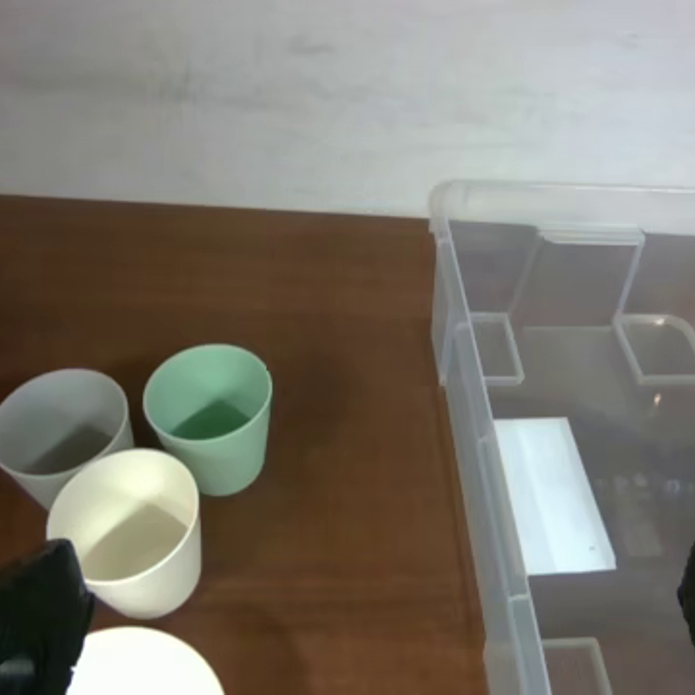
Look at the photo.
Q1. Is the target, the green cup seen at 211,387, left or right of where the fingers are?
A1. left

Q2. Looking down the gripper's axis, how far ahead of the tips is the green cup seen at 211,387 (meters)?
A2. 0.301

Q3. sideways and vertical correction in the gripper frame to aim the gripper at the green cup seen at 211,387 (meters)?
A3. left: 0.122 / down: 0.139

